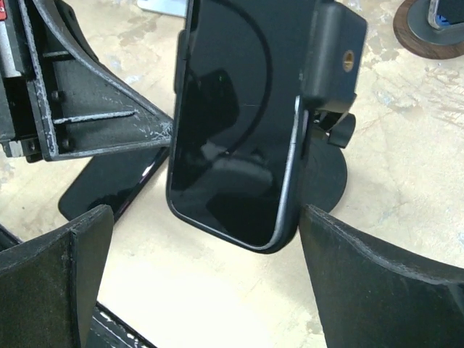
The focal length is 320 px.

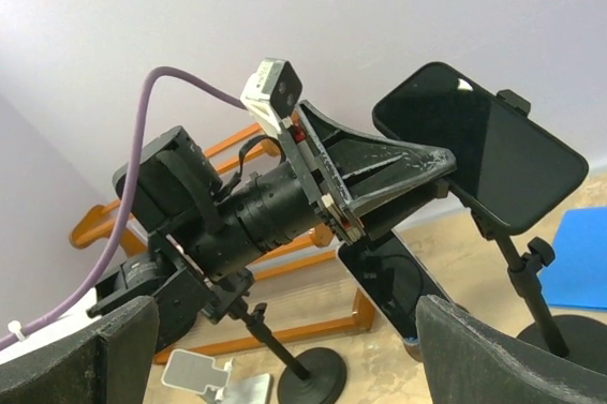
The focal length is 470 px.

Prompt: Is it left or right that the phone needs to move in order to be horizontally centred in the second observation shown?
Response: Left.

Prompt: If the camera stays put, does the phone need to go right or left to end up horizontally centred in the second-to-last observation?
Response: Right.

